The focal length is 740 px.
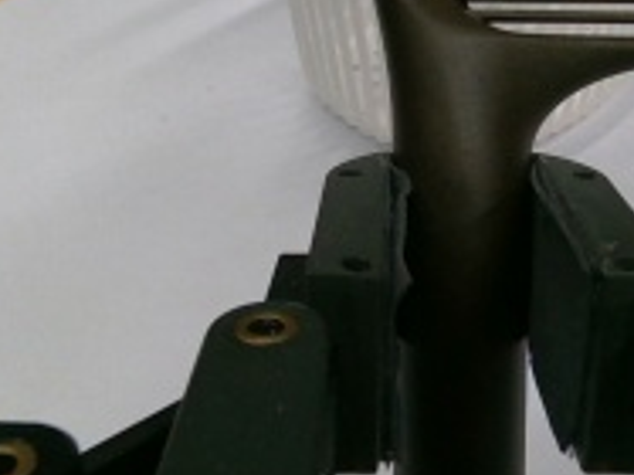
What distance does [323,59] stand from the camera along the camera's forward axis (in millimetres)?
221

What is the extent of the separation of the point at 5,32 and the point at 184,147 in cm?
10.7

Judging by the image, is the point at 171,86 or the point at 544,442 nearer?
the point at 544,442

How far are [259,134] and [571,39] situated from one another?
16.4 centimetres

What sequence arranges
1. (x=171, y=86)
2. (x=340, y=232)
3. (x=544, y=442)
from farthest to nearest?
(x=171, y=86), (x=544, y=442), (x=340, y=232)

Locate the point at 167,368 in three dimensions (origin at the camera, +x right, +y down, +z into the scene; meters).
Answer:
(-0.038, 0.034, 0.201)

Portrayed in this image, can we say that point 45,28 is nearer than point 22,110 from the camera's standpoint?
No

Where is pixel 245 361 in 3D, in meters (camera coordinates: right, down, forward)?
(-0.006, 0.011, 0.070)

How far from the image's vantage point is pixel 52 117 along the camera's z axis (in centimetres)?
26.9

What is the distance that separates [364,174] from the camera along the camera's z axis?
0.100 metres

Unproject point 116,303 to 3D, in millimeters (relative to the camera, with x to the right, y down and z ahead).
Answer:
(-55, 18, 216)

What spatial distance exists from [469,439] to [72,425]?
0.129 m

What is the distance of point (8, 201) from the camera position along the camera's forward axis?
247mm

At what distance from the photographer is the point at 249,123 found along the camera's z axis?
25.5 centimetres

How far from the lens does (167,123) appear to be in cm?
26.0

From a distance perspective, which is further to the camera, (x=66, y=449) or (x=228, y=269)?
(x=228, y=269)

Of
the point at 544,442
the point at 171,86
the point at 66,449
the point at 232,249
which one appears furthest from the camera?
the point at 171,86

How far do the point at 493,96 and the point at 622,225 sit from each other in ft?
0.081

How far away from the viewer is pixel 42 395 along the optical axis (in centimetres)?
20.2

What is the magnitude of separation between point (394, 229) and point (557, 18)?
0.126ft

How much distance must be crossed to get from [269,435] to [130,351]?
0.153 metres

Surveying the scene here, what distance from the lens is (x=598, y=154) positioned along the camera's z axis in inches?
8.88

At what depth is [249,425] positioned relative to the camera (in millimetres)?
62
